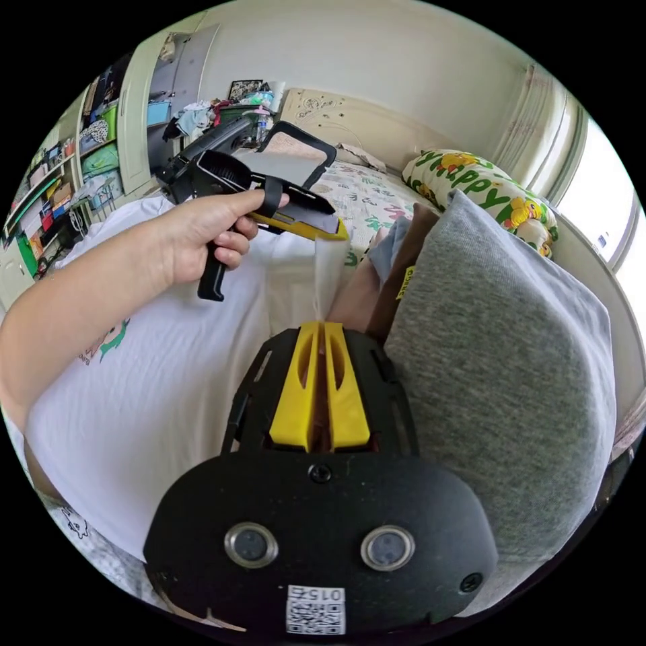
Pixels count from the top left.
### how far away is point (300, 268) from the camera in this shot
0.286 metres

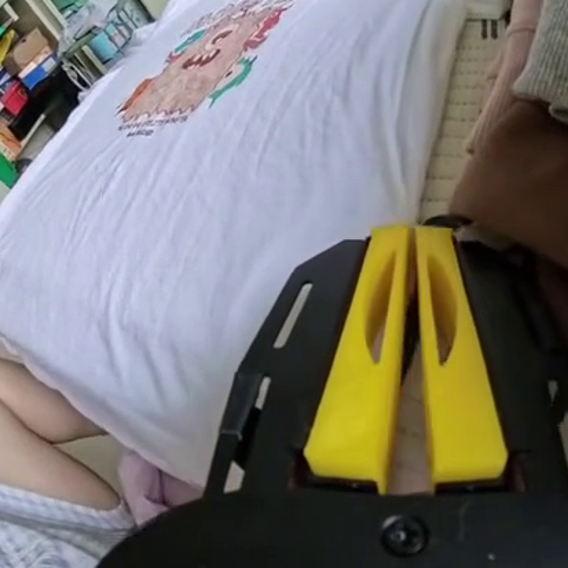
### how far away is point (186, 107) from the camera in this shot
0.342 metres

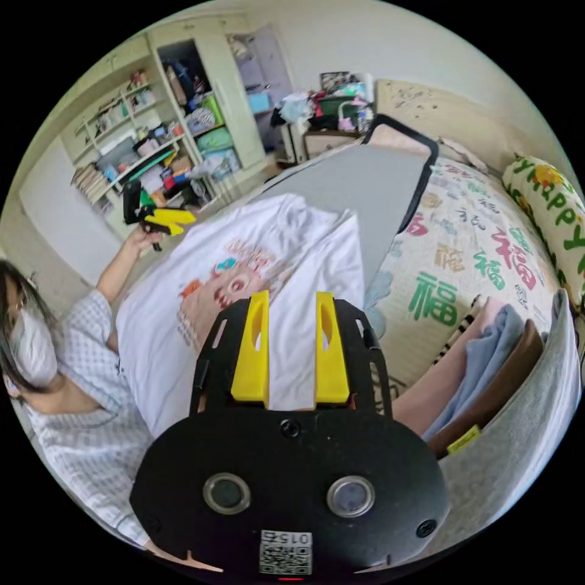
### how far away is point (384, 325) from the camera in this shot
0.254 metres

